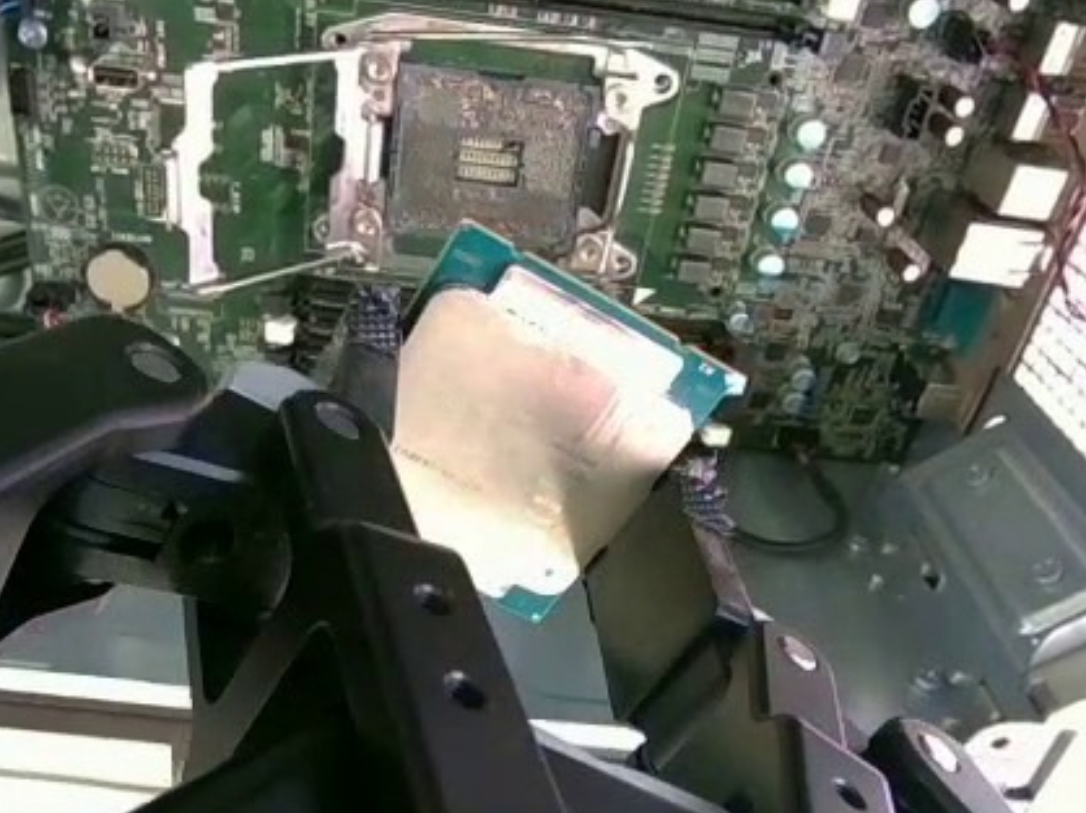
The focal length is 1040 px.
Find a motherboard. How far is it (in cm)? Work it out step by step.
Location: (715, 97)
Edge pixels: (27, 174), (965, 174)
Size in the image = 965 − 27 = 938 px
Physical size ≈ 28.6 cm
Distance = focal length × physical size / size in the image = 1040 × 28.6 / 938 = 31.7 cm
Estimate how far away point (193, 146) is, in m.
0.259
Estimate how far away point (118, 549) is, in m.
0.103
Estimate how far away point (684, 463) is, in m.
0.152
